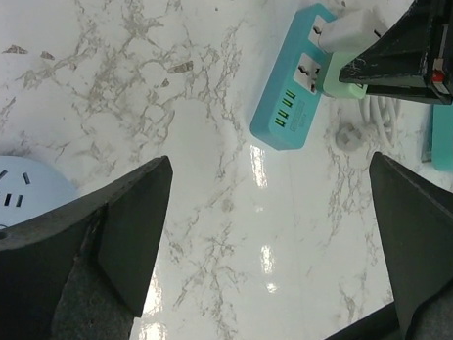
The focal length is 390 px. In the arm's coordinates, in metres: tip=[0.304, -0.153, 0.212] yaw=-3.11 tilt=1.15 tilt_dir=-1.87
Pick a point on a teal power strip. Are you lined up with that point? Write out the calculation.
Teal power strip: pixel (283, 118)
Going straight down, the gripper lands at: (127, 173)
Gap right in the image ≈ 0.135 m
Gap up in the image ≈ 0.055 m
Image right, in the arm's axes = (cos(yaw), sin(yaw)) = (cos(-3.11), sin(-3.11)) = (-1.000, -0.032)
Image up, in the arm's axes = (-sin(yaw), cos(yaw)) = (0.032, -1.000)
Move = gap right * image right + gap up * image up = 0.135 * (-1.000, -0.032) + 0.055 * (0.032, -1.000) = (-0.133, -0.059) m
New position = tip + move = (0.304, -0.153) + (-0.133, -0.059) = (0.171, -0.212) m
Length of the move = sqrt((-0.133)^2 + (-0.059)^2) = 0.145 m
Lined up (within 0.02 m)? 0.145 >= 0.02, so no
